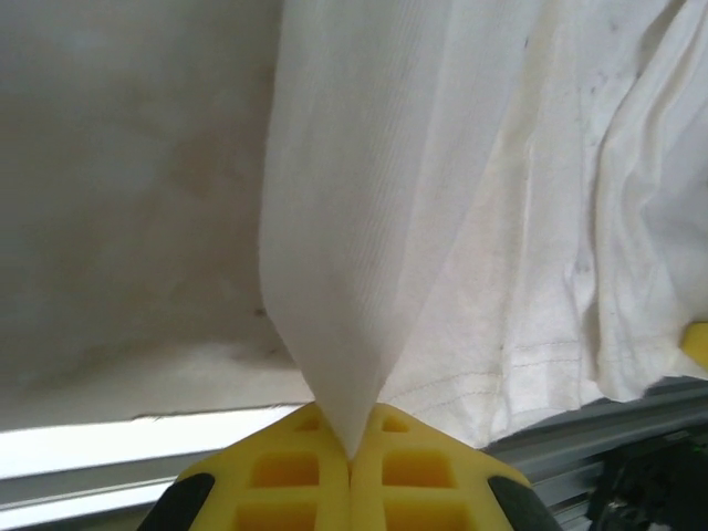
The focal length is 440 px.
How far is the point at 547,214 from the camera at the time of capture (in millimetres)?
161

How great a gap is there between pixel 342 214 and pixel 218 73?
1.67 inches

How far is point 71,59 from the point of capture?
0.08 meters

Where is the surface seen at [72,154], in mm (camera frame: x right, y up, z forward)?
(-55, 23, 86)

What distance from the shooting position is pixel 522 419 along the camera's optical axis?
19.4 centimetres

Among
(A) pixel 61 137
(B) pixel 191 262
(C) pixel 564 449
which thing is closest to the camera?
(A) pixel 61 137

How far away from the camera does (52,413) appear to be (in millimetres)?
98

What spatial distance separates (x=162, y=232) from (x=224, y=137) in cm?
2.6

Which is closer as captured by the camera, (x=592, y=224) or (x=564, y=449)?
(x=592, y=224)

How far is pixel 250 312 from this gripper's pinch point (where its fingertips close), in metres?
0.04

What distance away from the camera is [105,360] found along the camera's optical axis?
10.1cm

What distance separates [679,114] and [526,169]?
0.09 m

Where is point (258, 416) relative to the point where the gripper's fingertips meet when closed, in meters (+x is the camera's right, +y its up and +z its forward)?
(-0.027, -0.009, 0.035)

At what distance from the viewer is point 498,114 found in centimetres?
13.7

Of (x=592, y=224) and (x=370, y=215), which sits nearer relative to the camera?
(x=370, y=215)

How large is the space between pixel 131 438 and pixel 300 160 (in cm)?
8.2

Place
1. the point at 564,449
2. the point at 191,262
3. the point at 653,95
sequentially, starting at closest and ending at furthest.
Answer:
1. the point at 191,262
2. the point at 653,95
3. the point at 564,449

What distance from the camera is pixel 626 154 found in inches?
6.94

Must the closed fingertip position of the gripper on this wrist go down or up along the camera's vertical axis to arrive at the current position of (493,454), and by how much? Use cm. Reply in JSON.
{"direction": "down", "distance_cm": 5.7}

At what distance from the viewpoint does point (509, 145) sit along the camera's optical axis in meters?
0.14

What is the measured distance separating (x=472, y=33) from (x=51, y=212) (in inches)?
4.56

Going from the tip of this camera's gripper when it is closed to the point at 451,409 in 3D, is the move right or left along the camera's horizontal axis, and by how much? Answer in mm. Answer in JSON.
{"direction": "right", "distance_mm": 39}

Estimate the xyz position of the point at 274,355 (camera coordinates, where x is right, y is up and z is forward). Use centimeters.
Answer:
(-2.1, -2.5, 12.5)

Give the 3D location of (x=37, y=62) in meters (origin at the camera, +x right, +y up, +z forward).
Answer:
(-0.057, 0.038, 0.079)

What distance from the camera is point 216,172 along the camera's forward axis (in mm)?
102
